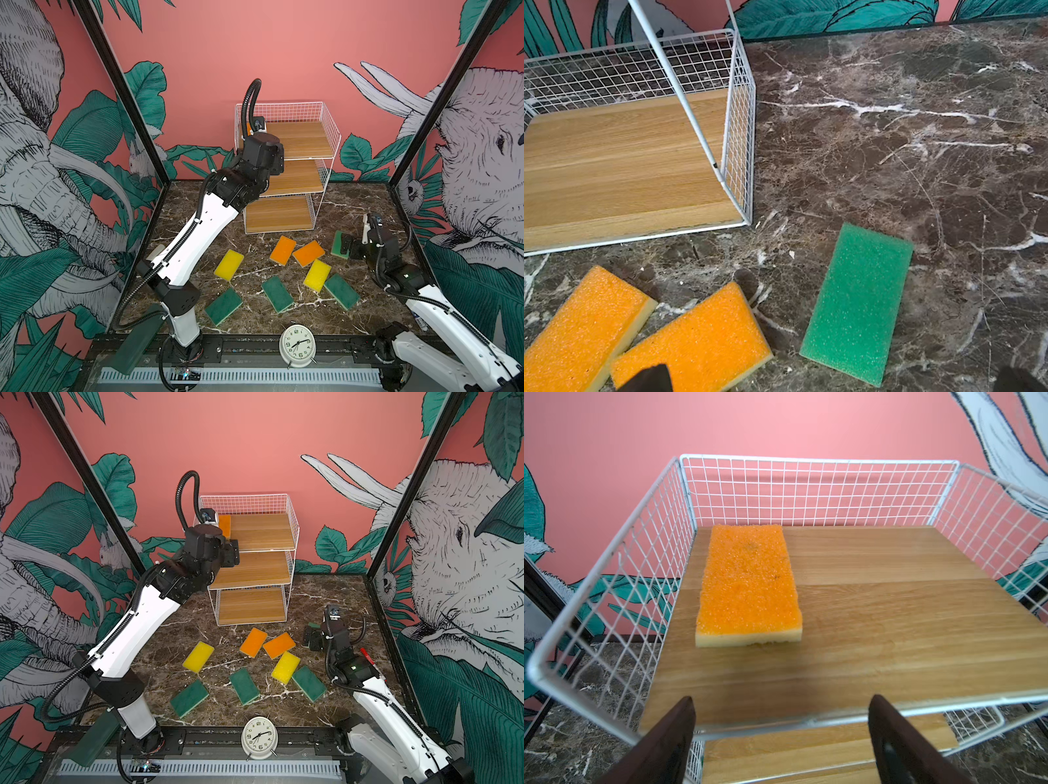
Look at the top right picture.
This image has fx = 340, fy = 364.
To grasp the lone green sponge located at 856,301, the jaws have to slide right.
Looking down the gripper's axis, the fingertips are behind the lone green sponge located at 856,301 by 15.6 cm.
